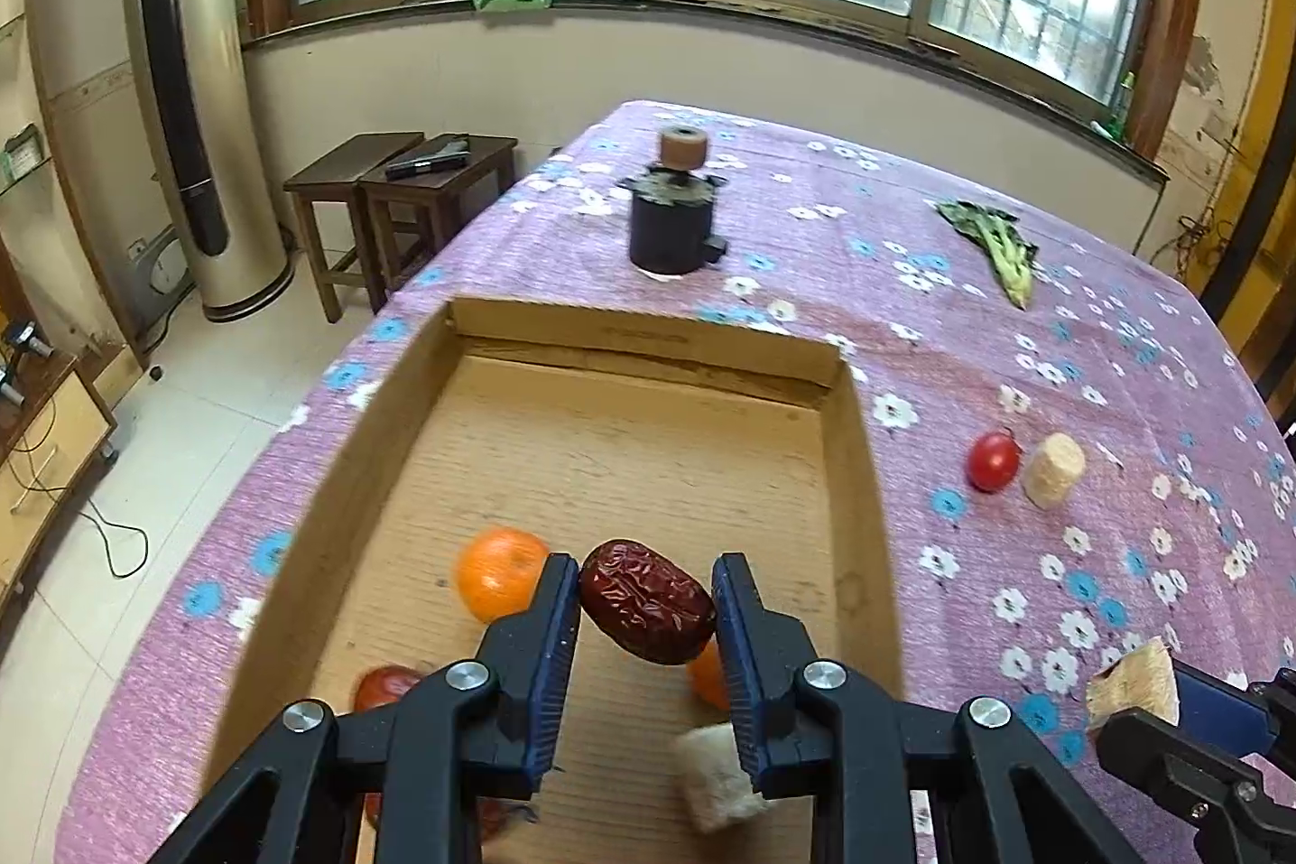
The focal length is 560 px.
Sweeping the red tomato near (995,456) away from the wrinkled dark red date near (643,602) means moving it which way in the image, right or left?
right
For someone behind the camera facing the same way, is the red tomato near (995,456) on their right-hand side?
yes
